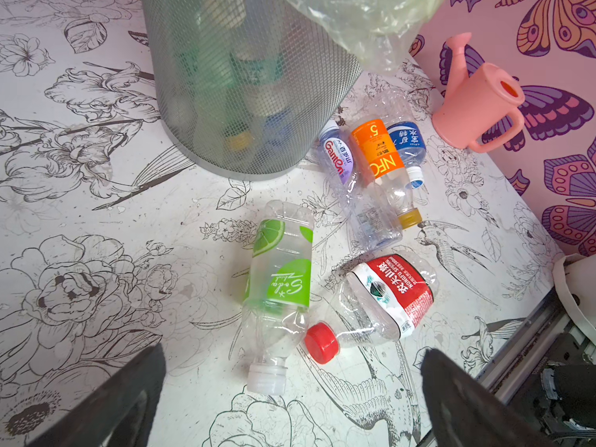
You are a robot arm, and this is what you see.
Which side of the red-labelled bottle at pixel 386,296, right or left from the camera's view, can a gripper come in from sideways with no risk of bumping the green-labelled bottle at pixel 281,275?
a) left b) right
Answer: b
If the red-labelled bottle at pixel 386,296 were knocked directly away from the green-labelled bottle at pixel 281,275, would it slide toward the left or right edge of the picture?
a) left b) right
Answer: b
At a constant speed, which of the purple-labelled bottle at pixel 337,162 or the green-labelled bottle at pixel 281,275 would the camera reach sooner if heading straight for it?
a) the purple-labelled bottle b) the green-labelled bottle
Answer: b
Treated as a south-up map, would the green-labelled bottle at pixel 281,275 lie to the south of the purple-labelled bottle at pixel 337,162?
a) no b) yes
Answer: a
